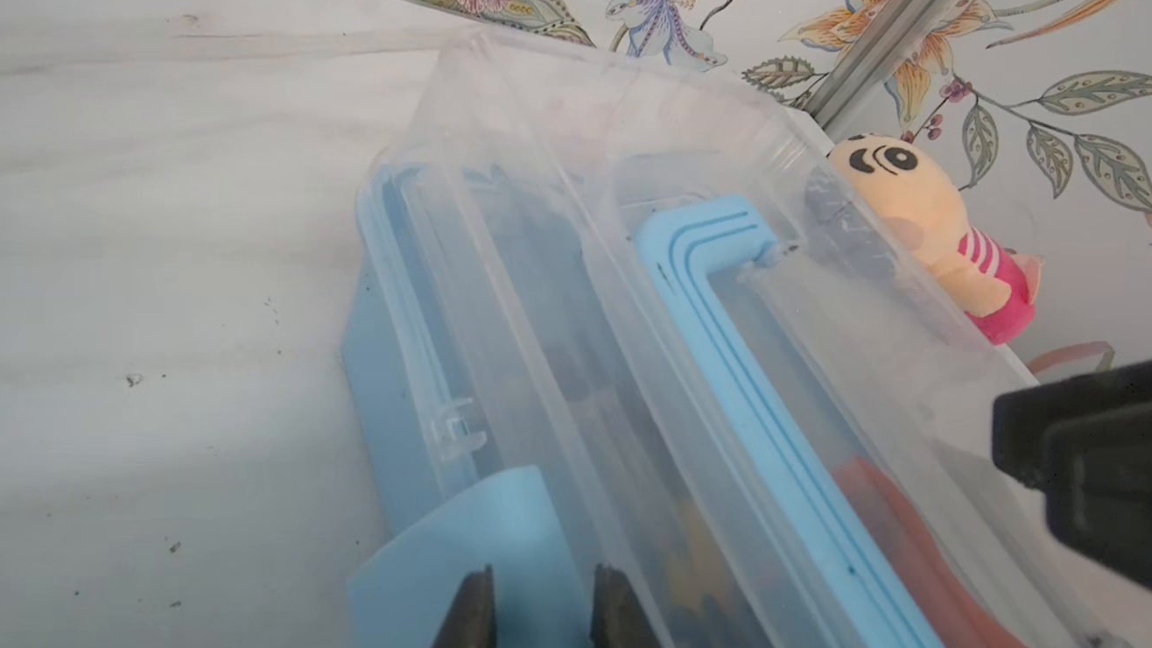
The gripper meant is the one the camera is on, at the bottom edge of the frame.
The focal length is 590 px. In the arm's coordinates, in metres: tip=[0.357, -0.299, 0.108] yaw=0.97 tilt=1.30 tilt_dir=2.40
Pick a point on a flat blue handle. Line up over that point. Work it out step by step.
Flat blue handle: pixel (726, 347)
Going straight down, the gripper lands at: (544, 615)
Offset right in the picture ≈ 0.030 m
Offset up in the picture ≈ 0.043 m
Picture right, in the arm's axes = (cos(yaw), sin(yaw)) = (cos(0.97), sin(0.97)) = (0.565, 0.825)
Picture up, in the arm's axes = (-sin(yaw), cos(yaw)) = (-0.825, 0.565)
Move = offset right × picture right + offset up × picture up = 0.030 × (0.565, 0.825) + 0.043 × (-0.825, 0.565) = (-0.019, 0.049) m
New position = tip + move = (0.357, -0.299) + (-0.019, 0.049) = (0.338, -0.250) m
Distance to move = √((-0.019)² + 0.049²) = 0.053 m
Lined up already (within 0.02 m)? 0.053 ≥ 0.02, so no
